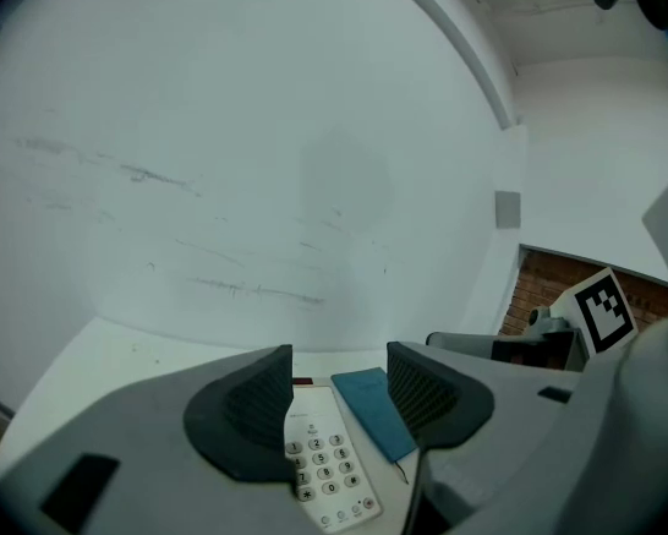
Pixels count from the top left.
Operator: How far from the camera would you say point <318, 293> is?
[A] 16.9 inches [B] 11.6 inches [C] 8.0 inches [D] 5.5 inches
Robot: [A] 16.9 inches
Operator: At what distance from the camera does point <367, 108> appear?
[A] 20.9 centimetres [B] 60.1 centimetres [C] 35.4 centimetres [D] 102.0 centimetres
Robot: [C] 35.4 centimetres
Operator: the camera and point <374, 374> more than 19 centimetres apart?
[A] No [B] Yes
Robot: [B] Yes
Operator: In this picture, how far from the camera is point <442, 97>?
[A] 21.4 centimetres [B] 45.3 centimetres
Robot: [B] 45.3 centimetres
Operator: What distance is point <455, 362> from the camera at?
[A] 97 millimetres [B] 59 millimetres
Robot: [B] 59 millimetres
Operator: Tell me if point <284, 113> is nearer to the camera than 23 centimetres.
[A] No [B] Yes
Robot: [A] No
